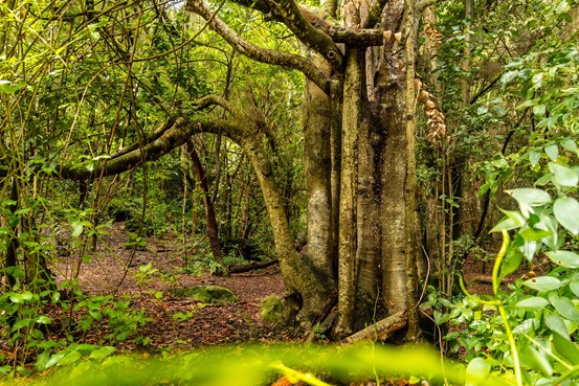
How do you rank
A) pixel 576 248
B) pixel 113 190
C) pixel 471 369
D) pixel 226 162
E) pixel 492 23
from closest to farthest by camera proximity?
pixel 471 369 < pixel 576 248 < pixel 113 190 < pixel 492 23 < pixel 226 162

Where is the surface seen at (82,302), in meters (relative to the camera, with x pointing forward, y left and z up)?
(2.44, 1.36, -0.72)

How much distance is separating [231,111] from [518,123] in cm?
464

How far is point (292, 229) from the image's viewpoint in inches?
472

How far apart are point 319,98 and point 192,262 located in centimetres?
687

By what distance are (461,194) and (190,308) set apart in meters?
5.03

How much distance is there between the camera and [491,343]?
1.36 meters

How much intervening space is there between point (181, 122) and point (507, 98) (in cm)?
390

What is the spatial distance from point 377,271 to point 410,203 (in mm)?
1225

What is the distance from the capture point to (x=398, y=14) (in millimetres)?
3805

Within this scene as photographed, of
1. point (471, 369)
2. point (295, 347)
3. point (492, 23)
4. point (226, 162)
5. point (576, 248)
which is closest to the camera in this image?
point (471, 369)

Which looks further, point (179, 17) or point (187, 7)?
point (179, 17)

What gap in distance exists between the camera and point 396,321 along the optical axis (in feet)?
11.5

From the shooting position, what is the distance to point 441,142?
12.8ft

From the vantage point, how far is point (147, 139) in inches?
182

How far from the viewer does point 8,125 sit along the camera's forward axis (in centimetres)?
239

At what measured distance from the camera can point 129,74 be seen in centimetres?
259

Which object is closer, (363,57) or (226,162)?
(363,57)

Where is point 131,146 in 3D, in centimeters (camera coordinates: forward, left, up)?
(470, 201, 59)

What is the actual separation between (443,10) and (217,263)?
777 cm

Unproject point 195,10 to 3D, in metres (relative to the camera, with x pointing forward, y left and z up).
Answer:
(3.81, 0.98, 1.90)

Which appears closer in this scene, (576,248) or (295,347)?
(576,248)

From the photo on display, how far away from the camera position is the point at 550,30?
306 cm
